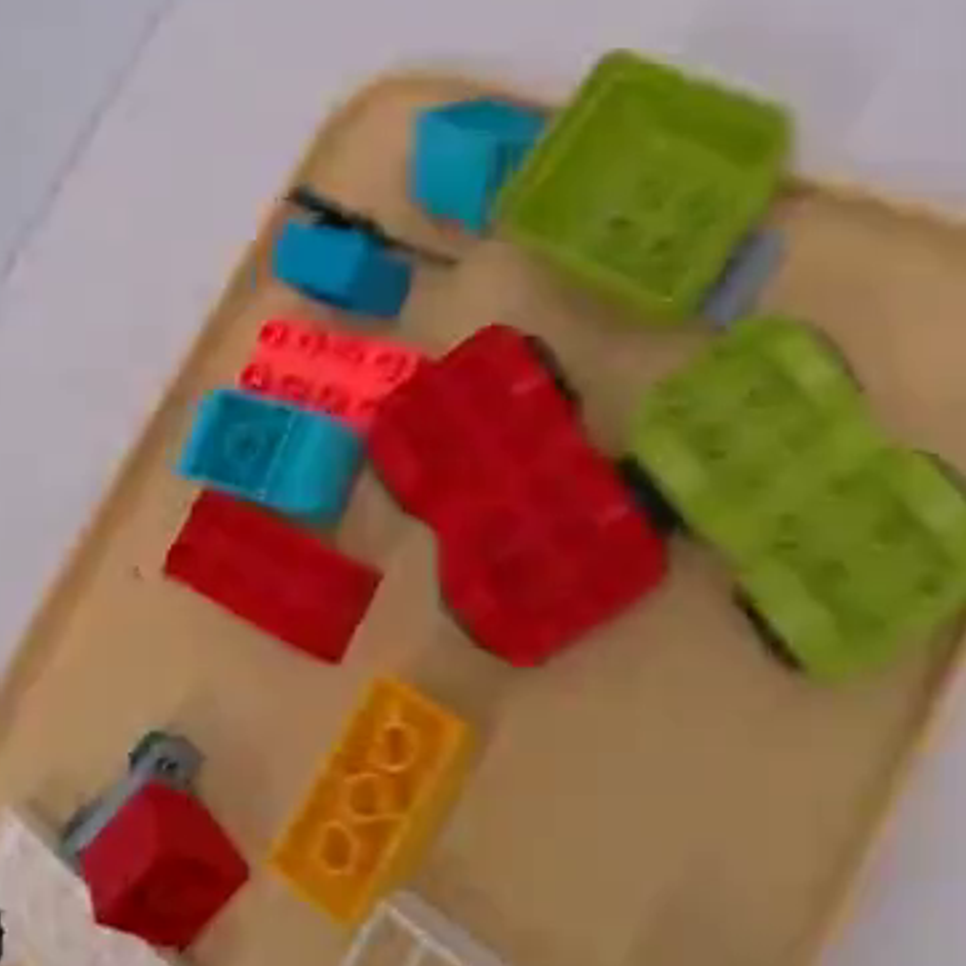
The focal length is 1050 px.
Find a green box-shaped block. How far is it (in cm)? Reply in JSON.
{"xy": [644, 182], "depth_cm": 30.4}
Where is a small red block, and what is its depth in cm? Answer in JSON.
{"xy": [161, 865], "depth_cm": 29.8}
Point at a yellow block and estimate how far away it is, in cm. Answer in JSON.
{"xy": [374, 799], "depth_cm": 29.6}
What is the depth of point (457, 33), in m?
0.388
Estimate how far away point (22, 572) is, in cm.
39.2
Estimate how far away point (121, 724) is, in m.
0.353
